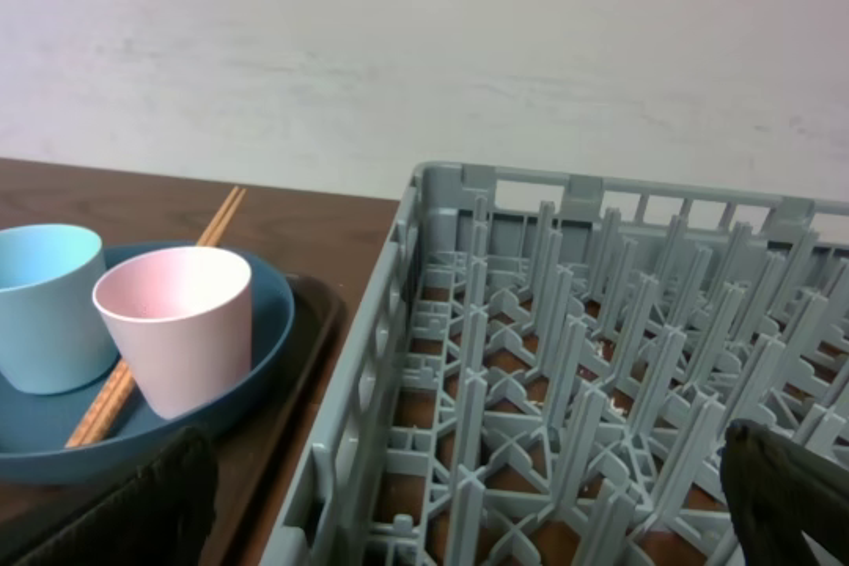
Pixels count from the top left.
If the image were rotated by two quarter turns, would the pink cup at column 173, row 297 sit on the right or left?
Right
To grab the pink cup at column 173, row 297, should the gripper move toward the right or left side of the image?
Left
